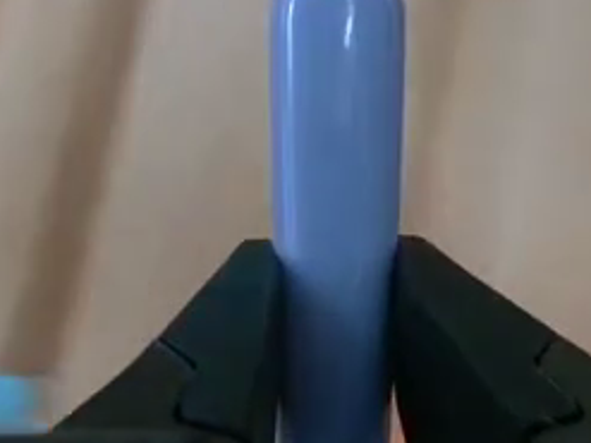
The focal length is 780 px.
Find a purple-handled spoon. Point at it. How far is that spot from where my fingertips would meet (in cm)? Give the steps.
Where the fingertips would meet: pixel (340, 279), depth ≈ 11.0 cm
Purple-handled spoon: pixel (336, 113), depth ≈ 9.4 cm
Ahead = object depth - fingertip depth = 9.4 - 11.0 = -1.6 cm
Right of the fingertips ≈ -0.2 cm
Down from the fingertips ≈ -2.3 cm
Straight-line distance = √(ahead² + right² + down²) = √((-1.6)² + (-0.2)² + (-2.3)²) = 2.8 cm
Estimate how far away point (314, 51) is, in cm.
9.4
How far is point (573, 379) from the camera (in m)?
0.066
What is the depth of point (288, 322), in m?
0.095
